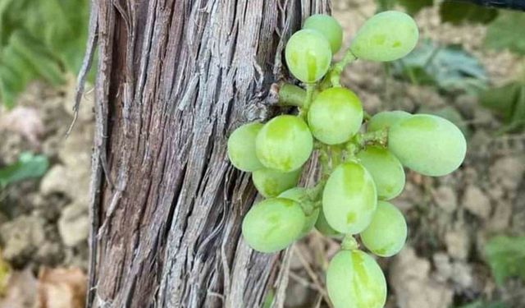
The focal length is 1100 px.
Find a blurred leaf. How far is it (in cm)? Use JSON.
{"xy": [442, 68], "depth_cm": 64.2}
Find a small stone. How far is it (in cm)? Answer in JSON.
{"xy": [74, 224], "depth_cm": 58.0}
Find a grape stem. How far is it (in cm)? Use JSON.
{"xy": [337, 71], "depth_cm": 30.3}
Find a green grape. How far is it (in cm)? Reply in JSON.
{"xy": [427, 144], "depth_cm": 29.7}
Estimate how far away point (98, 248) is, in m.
0.374
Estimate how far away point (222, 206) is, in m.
0.343
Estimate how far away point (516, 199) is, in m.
0.589
